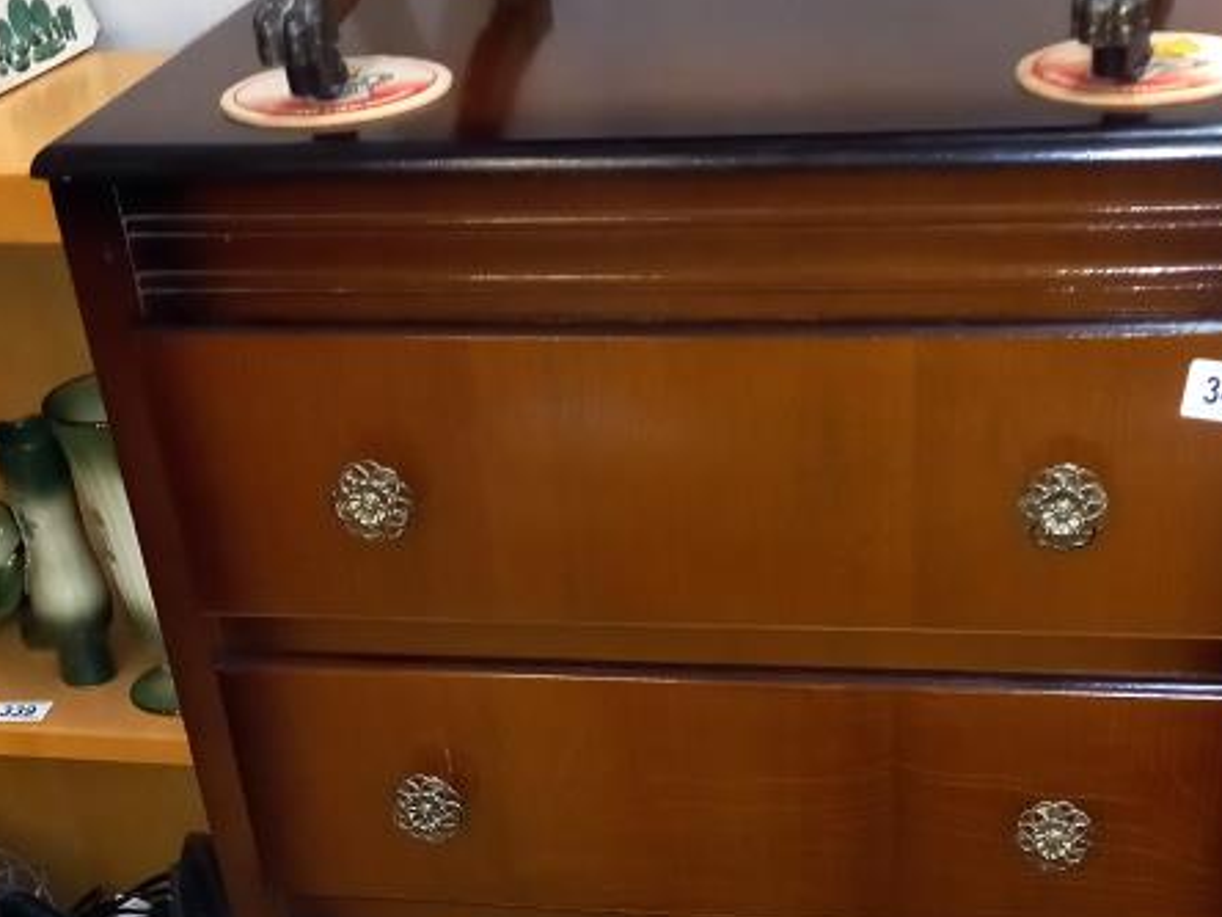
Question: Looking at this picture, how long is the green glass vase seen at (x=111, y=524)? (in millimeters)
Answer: 224 mm, roughly.

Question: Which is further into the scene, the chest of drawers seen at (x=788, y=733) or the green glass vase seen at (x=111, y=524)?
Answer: The green glass vase is deeper.

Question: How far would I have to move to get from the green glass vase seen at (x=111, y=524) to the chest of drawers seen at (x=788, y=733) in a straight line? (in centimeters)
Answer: Straight line: 56.3 cm.

